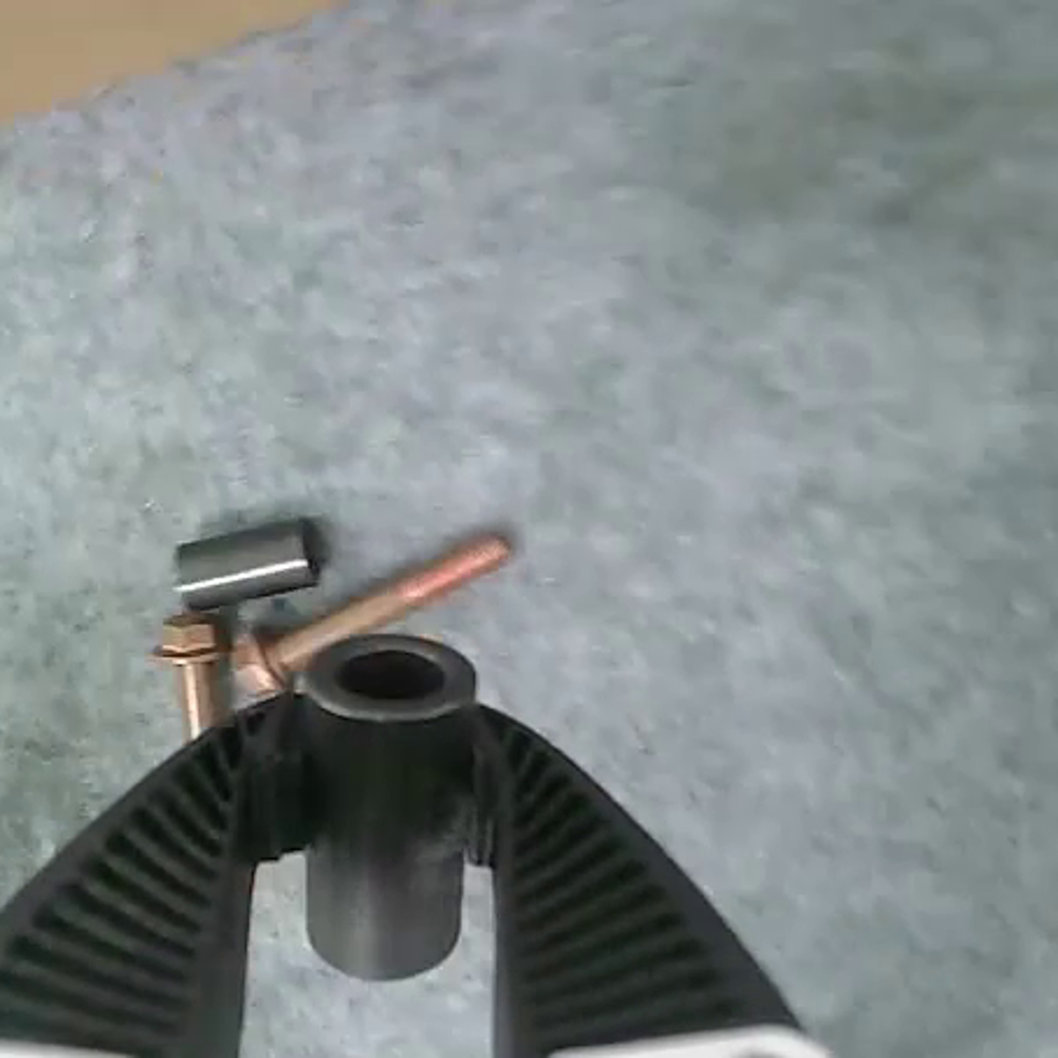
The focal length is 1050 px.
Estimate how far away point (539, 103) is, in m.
0.252
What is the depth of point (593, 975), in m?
0.088
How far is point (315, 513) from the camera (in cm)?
27.4
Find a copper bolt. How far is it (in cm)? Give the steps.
Position in the image: (266, 665)
Endpoints: (235, 673), (507, 561)
Apparent size = sqrt((507 - 235)^2 + (673 - 561)^2) = 294 px
Real size: about 7.4 cm
Depth = focal length * real size / apparent size = 1050 * 7.4 / 294 = 26.4 cm
